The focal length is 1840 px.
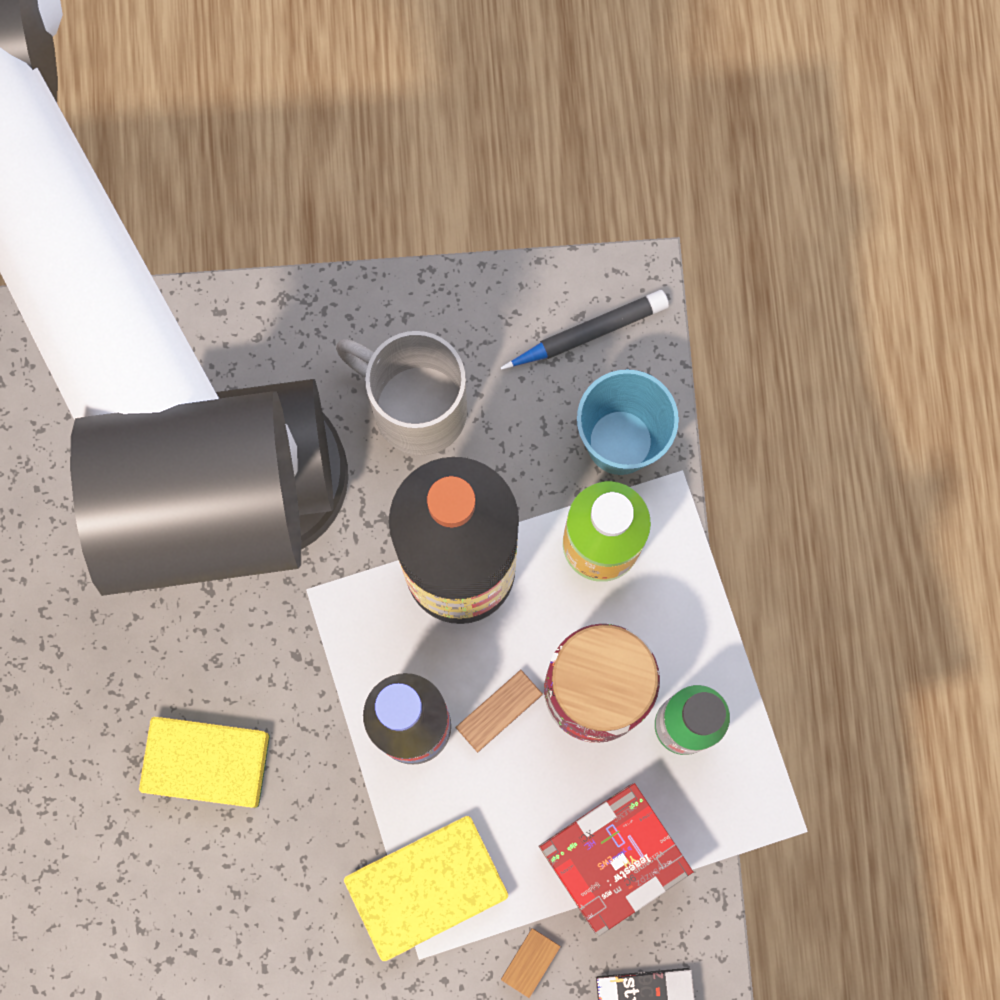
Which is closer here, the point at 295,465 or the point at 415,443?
the point at 295,465

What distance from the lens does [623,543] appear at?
1359mm

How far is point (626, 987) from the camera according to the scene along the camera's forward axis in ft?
4.56

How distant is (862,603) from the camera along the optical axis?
2.08m

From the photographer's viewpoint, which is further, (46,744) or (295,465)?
(46,744)

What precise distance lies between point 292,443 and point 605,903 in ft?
1.34

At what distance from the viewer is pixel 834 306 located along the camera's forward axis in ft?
7.04

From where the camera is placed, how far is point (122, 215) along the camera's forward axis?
216.4 cm

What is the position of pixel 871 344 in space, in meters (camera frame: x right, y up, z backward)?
(0.431, 0.181, -2.139)

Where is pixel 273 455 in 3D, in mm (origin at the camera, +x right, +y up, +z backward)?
(-122, 24, -993)

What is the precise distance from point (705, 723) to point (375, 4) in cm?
121.6

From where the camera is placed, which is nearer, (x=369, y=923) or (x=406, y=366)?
(x=369, y=923)

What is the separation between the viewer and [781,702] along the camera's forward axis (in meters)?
2.06

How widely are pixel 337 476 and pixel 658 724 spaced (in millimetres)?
316

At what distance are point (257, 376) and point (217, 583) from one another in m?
0.17

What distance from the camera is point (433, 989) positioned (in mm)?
1414

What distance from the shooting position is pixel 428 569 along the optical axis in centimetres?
122.5
